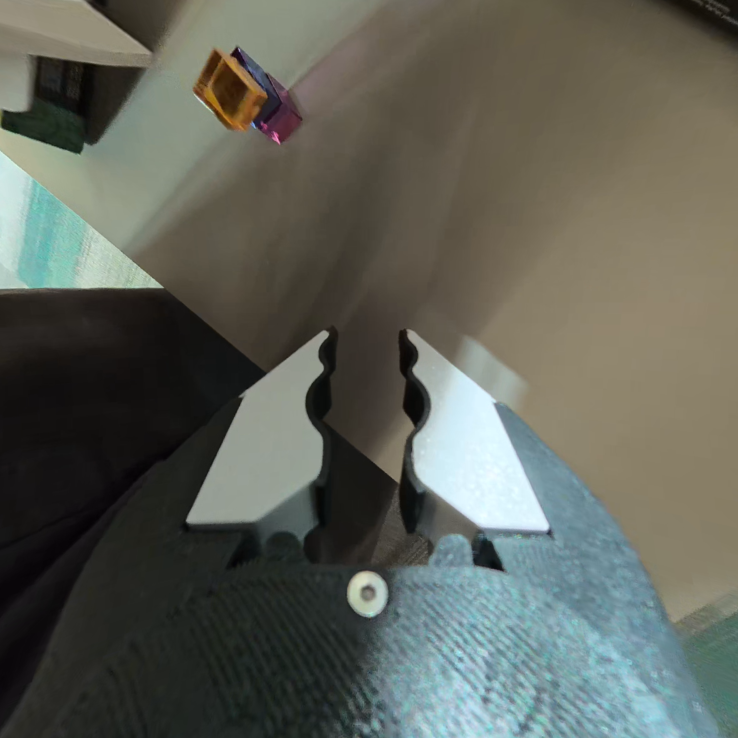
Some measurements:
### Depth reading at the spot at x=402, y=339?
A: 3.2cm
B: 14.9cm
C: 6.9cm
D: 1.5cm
B

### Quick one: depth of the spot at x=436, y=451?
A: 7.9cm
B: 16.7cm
A

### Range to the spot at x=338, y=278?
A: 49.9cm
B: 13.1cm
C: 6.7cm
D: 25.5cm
D

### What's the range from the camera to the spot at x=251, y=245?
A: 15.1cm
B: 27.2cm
B

